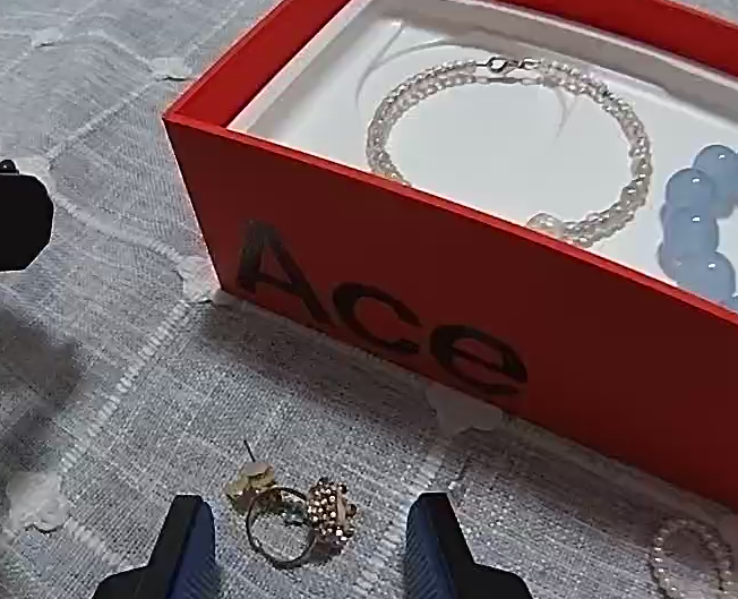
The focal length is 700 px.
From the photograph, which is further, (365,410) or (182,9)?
(182,9)

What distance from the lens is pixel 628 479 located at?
13.9 centimetres

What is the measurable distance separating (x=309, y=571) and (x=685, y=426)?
0.077 metres

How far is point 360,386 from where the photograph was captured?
0.155m

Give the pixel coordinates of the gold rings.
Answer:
(300, 514)

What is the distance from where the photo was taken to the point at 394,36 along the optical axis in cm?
17.5

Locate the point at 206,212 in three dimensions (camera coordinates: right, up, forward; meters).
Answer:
(-0.035, 0.019, 0.147)

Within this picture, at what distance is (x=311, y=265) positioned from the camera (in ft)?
0.472

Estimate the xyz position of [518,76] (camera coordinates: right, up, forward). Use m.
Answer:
(0.037, 0.055, 0.164)

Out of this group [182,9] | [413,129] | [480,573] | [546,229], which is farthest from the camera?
[182,9]

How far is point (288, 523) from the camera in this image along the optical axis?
135 mm

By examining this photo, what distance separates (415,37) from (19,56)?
0.566 feet

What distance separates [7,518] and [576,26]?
180mm

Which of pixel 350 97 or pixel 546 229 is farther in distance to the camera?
pixel 350 97

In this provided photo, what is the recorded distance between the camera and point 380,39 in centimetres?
17.4

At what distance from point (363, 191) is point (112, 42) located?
17.9 centimetres

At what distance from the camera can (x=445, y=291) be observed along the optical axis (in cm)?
12.7

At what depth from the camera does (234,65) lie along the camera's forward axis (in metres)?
0.144
